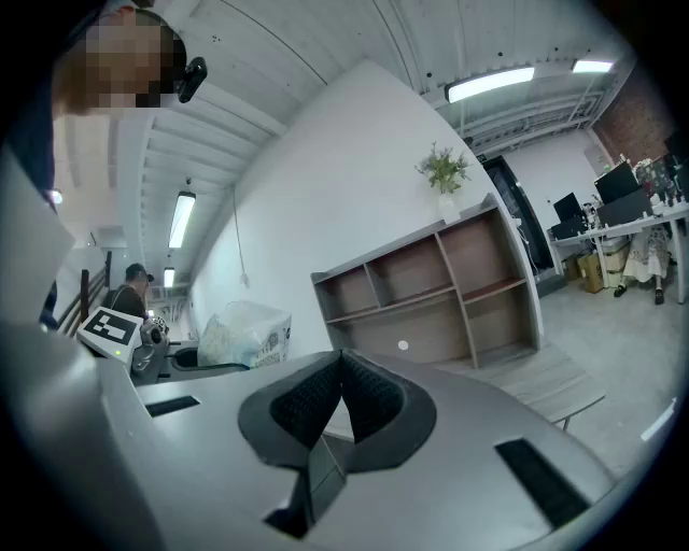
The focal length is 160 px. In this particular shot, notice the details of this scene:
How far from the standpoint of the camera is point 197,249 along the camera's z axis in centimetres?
259.5

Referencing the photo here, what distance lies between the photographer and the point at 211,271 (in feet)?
7.20

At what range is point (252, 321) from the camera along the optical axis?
0.615ft

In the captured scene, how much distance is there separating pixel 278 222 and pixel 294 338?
0.92m

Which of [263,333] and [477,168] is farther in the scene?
[477,168]

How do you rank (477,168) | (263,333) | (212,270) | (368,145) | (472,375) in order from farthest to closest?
(212,270) → (368,145) → (477,168) → (472,375) → (263,333)

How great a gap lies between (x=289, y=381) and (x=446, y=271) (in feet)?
2.42

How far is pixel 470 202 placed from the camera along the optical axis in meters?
0.56

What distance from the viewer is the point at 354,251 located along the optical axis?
2.841 feet

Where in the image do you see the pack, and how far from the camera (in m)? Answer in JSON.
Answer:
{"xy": [245, 335], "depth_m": 0.171}

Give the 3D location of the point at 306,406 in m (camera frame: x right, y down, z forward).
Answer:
(-0.020, 0.069, 0.068)

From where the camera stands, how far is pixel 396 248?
620 mm

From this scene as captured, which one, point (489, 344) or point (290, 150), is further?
point (290, 150)

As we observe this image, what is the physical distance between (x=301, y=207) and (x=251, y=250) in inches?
29.77

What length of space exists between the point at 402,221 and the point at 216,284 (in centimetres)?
259.6

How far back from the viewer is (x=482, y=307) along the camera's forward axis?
0.55m

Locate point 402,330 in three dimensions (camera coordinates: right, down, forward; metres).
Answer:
(0.278, 0.289, 0.744)

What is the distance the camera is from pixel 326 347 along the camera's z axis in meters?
1.00
